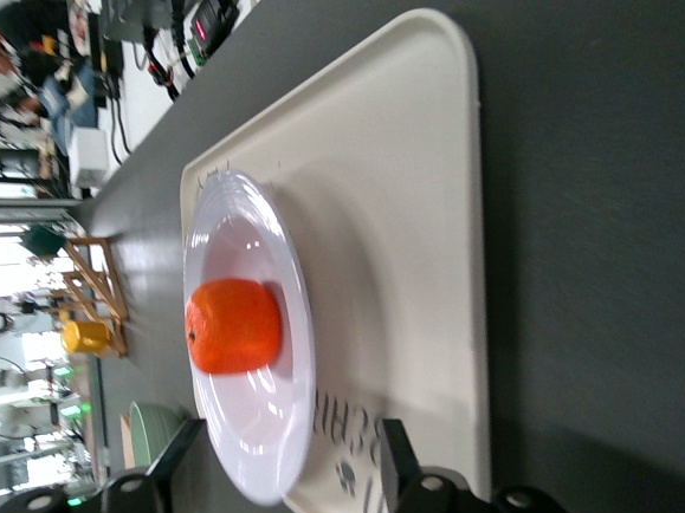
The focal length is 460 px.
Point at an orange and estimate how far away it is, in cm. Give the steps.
Position in the image: (232, 330)
Edge pixels: (186, 325), (279, 325)
Span in pixels = 279 - 186 = 93 px
True span ~ 6.1 cm
Depth = focal length * true span / span in pixels = 460 * 6.1 / 93 = 30.2 cm
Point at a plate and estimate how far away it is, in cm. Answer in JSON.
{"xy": [256, 410], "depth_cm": 34.5}
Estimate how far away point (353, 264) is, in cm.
24.4
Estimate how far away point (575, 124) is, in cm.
14.2
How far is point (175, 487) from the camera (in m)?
0.124
